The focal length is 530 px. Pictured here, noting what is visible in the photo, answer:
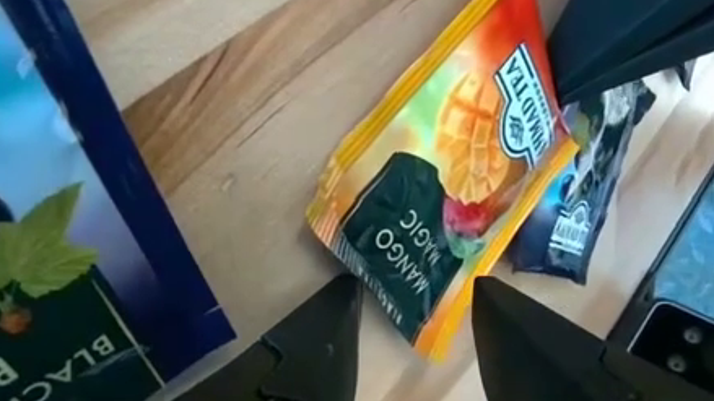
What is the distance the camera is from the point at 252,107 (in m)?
0.093

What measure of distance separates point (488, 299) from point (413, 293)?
0.031 metres

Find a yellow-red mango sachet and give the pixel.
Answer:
(446, 158)

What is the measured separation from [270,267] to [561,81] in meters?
0.092

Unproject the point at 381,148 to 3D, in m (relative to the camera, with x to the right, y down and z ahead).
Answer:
(0.005, -0.011, 0.110)

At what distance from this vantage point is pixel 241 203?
0.096 metres

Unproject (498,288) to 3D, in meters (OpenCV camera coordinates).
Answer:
(0.027, 0.017, 0.098)

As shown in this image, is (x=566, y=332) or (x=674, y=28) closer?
(x=566, y=332)

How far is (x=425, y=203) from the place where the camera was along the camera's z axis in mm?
119

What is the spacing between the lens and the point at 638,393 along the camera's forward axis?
6.0cm

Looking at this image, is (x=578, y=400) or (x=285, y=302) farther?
(x=285, y=302)

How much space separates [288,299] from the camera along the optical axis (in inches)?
4.26

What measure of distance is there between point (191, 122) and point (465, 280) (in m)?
0.080

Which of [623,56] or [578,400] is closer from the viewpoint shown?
[578,400]

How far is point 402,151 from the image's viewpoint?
0.113 m

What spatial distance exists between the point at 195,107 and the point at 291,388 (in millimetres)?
49

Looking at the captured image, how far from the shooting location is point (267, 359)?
0.222 ft

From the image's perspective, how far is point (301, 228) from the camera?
0.348ft
